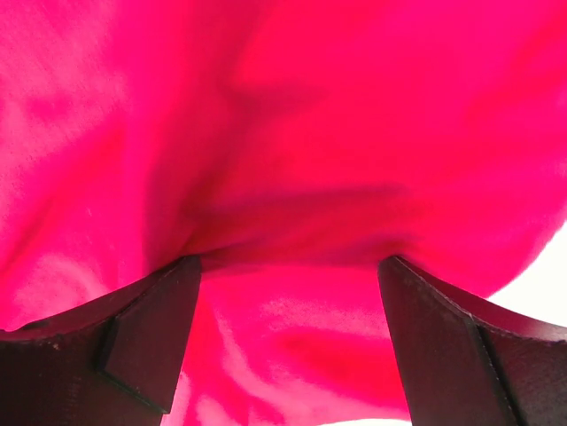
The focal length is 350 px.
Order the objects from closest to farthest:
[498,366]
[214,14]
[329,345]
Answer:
[498,366] < [214,14] < [329,345]

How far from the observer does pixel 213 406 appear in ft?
0.58

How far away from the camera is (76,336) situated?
0.06 m

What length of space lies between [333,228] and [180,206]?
5.7 cm

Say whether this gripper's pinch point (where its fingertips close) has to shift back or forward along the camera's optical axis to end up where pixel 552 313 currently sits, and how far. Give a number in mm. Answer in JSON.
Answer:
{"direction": "forward", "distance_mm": 20}

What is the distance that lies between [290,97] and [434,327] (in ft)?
0.26

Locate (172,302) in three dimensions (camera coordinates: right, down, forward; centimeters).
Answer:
(-3.9, 2.8, 11.4)

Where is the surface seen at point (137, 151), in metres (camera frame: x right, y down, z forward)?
(-0.051, -0.022, 0.115)

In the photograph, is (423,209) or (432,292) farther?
(423,209)

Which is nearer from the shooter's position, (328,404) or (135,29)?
(135,29)

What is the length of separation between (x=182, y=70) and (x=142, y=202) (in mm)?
48

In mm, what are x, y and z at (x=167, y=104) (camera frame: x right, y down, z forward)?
(-38, -35, 107)

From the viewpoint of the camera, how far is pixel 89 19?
0.312 ft

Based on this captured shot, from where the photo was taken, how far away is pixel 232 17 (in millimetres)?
95

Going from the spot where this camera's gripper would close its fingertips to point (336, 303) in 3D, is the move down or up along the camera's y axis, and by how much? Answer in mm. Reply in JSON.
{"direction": "down", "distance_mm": 19}

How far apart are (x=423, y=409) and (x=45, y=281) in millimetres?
152

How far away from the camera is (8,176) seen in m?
0.12

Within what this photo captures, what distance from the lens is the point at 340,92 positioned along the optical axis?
0.353 ft

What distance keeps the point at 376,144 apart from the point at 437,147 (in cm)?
2.1

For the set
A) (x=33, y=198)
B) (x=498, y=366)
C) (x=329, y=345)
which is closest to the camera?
(x=498, y=366)

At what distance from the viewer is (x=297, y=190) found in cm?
12.4

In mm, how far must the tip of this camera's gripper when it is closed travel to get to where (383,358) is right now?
69

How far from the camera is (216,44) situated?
9.9 cm

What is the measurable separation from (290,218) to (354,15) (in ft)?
0.22

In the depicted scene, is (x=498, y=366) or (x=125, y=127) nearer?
(x=498, y=366)

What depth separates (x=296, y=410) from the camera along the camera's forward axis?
0.18 metres

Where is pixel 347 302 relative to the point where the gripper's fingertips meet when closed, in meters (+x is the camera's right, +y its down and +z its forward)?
(0.026, 0.018, 0.002)
